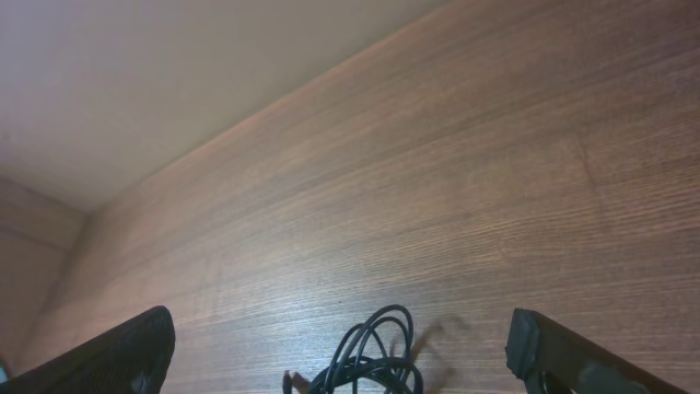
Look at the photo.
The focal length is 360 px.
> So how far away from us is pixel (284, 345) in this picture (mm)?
368 millimeters
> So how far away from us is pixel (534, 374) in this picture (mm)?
84 millimeters
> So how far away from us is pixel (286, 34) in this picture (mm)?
549 millimeters
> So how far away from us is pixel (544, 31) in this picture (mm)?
369 millimeters
